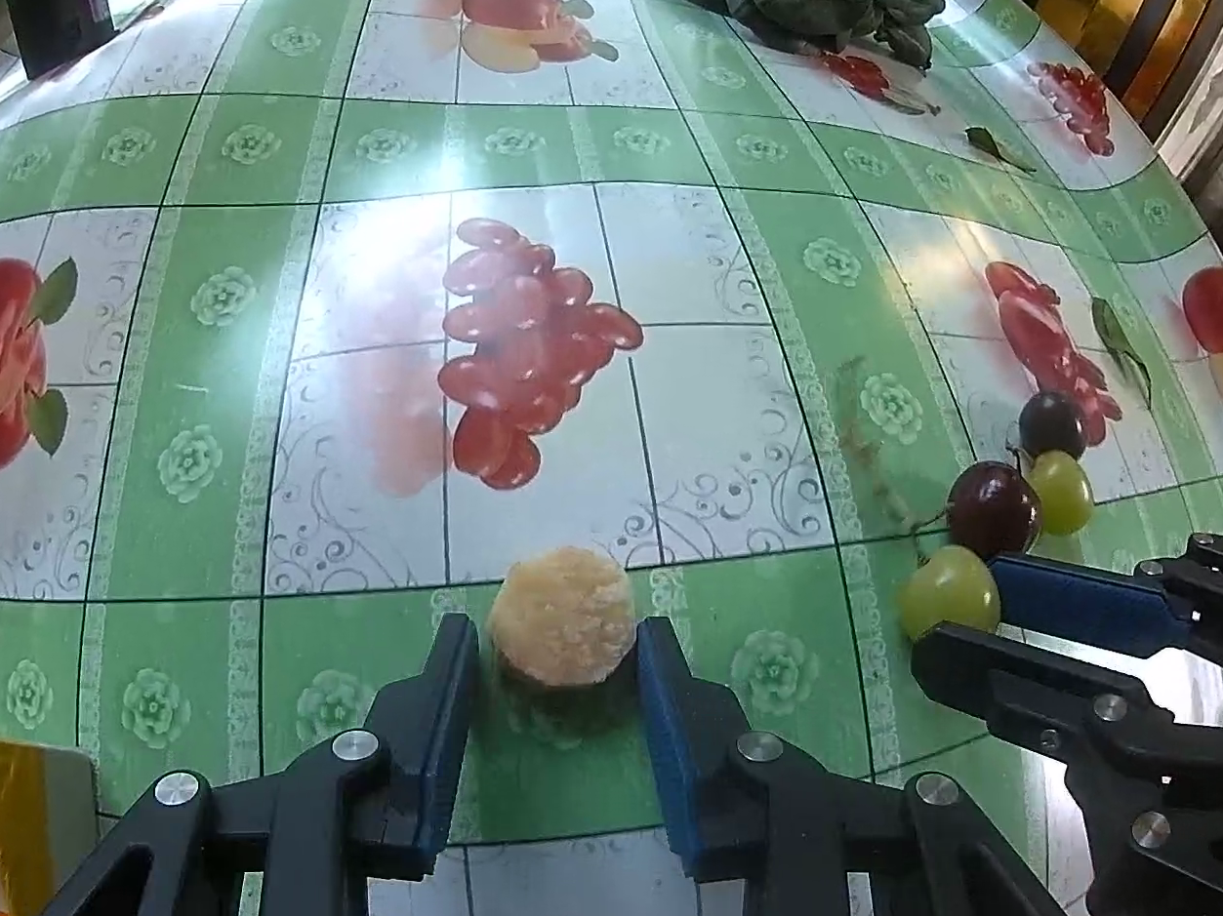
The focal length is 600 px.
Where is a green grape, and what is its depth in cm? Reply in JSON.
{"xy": [953, 588], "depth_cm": 11.4}
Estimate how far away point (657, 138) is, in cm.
20.4
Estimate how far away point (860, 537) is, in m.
0.14
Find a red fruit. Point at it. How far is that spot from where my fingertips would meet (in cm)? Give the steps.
Where the fingertips would meet: at (552, 650), depth ≈ 13.1 cm
Red fruit: at (481, 443), depth ≈ 14.7 cm
Ahead = object depth − fingertip depth = 14.7 − 13.1 = 1.6 cm
Right of the fingertips ≈ -1.7 cm
Down from the fingertips ≈ -4.7 cm
Distance = √(ahead² + right² + down²) = √(1.6² + (-1.7)² + (-4.7)²) = 5.2 cm
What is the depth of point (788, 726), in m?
0.12
